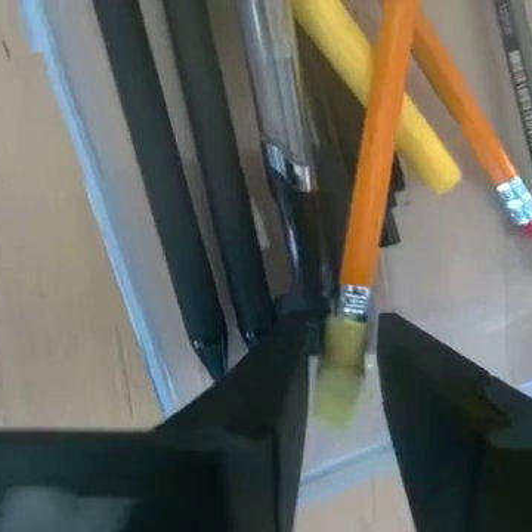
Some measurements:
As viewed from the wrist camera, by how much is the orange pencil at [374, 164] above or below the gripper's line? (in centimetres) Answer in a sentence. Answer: In the gripper frame, the vertical correction needed to align with the orange pencil at [374, 164] is 3.9 cm up.
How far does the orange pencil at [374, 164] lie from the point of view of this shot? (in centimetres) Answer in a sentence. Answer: In this image, the depth of the orange pencil at [374, 164] is roughly 10.6 cm.
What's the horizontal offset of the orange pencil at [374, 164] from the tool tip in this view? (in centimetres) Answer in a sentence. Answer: The lateral offset of the orange pencil at [374, 164] from the gripper fingertips is 0.6 cm right.
